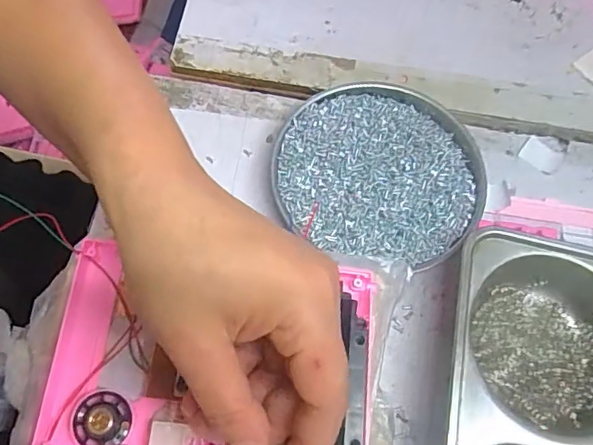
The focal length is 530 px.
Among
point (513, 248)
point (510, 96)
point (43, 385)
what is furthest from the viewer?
point (510, 96)

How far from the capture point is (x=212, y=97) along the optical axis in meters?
0.39

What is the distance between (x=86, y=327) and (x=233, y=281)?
0.448 feet

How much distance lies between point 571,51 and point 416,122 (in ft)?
0.48

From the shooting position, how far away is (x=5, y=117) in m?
0.89

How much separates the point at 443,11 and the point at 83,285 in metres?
0.33

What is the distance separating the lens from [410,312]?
33.7 centimetres

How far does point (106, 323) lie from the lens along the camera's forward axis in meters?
0.29

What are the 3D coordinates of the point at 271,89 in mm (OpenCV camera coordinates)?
(-18, -97, 389)

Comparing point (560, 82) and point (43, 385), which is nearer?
point (43, 385)

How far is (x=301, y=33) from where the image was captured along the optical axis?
1.310ft

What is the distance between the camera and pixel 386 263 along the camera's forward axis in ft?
1.04

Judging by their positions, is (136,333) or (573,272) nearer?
(136,333)

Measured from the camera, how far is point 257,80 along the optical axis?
0.39m

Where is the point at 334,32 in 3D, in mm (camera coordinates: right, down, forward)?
(29, -144, 404)

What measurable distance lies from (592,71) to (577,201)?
10.8 centimetres

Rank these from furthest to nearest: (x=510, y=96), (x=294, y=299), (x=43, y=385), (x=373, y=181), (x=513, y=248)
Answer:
(x=510, y=96) > (x=373, y=181) > (x=513, y=248) > (x=43, y=385) > (x=294, y=299)

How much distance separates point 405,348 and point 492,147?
0.16 meters

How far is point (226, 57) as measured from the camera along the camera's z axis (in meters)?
0.39

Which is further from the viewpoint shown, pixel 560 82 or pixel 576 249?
pixel 560 82

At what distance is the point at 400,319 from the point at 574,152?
0.594ft

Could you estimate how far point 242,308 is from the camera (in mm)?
191

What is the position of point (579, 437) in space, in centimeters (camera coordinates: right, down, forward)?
(14.7, 11.2, 28.3)
